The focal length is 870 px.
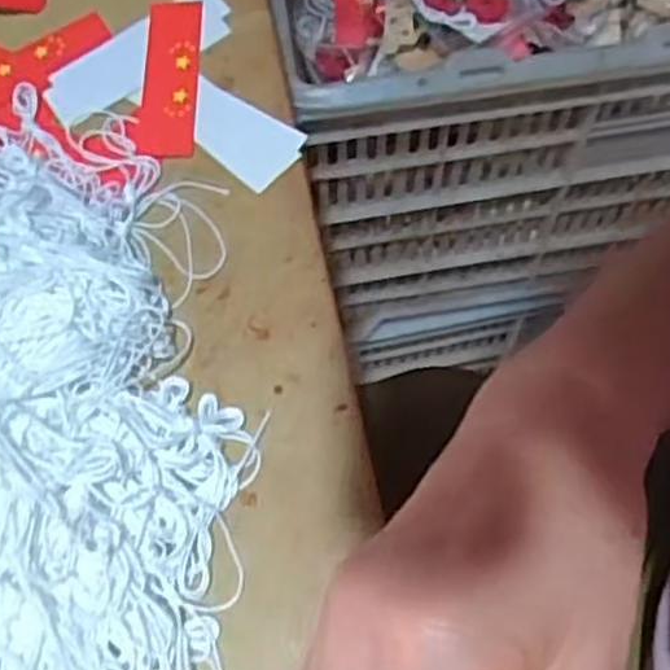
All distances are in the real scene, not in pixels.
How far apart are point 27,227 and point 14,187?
0.024 m

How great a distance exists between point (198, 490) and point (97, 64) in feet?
0.696

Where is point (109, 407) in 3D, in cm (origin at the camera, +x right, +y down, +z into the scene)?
(-8.3, 2.7, 32.3)

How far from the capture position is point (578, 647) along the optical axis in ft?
0.668

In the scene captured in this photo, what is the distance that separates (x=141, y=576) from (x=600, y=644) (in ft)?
0.533

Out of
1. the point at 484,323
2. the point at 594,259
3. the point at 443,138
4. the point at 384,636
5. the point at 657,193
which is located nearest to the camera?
the point at 384,636

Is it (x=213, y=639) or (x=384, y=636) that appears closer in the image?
(x=384, y=636)

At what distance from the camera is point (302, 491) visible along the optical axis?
0.327 meters

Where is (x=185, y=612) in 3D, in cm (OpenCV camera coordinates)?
(-5.2, 9.6, 30.9)

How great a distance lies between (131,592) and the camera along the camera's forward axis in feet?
0.990

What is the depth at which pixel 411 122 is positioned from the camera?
0.524 m

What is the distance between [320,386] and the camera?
0.341 m

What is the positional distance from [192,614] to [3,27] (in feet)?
0.959

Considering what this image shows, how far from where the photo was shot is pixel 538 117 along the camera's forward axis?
549mm

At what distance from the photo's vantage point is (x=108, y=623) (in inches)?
11.74

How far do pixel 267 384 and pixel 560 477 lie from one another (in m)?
0.149

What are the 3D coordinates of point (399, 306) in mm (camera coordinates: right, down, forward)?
(57, -26, 775)

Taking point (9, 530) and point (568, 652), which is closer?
point (568, 652)

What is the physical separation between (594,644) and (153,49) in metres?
0.322

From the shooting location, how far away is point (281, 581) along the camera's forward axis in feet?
1.032

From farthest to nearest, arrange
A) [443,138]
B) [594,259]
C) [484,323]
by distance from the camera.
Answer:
1. [484,323]
2. [594,259]
3. [443,138]

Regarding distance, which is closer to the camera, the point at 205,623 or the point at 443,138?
the point at 205,623

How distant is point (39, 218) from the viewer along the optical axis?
34.6 centimetres
